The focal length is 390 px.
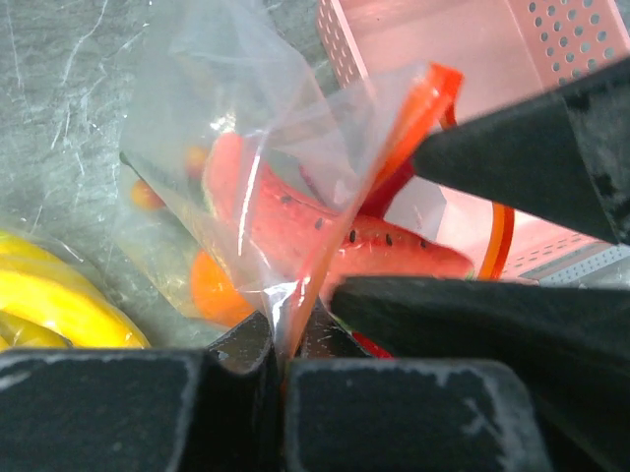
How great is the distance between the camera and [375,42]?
35.5 centimetres

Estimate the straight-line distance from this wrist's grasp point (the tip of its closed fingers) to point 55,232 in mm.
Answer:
273

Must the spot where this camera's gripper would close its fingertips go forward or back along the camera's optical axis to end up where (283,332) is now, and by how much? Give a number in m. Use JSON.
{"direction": "back", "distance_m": 0.058}

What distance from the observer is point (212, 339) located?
12.76 inches

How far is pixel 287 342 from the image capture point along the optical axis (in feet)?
0.279

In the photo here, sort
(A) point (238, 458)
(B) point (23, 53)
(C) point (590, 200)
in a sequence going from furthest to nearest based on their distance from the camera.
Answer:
(B) point (23, 53) > (C) point (590, 200) > (A) point (238, 458)

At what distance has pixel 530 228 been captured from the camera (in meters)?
0.359

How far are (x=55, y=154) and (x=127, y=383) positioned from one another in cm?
35.9

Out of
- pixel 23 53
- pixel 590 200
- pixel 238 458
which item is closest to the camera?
pixel 238 458

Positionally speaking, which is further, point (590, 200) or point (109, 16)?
point (109, 16)

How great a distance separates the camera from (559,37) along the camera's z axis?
340 mm

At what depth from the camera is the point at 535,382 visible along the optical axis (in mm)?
66

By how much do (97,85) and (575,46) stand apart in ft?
1.352

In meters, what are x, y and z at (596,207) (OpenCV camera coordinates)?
(0.085, -0.009, 0.115)

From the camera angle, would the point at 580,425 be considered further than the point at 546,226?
No

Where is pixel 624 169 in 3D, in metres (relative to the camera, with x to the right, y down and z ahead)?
(0.085, -0.019, 0.104)

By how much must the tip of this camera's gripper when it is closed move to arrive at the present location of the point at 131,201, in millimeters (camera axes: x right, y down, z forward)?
(-154, -50, 170)

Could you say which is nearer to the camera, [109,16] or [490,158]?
[490,158]

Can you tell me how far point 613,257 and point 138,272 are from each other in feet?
1.207

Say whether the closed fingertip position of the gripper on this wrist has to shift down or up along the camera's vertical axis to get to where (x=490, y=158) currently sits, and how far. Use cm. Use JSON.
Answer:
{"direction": "up", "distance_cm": 4.4}

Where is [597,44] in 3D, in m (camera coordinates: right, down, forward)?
(0.231, -0.159, 0.312)

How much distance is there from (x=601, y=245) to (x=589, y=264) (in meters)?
0.029

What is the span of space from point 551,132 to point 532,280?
0.199 metres

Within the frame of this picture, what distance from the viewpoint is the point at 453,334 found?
74 mm

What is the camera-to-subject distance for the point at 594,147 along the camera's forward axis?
10.3 centimetres

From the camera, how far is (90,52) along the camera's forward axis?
1.075ft

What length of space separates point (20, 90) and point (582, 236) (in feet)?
1.622
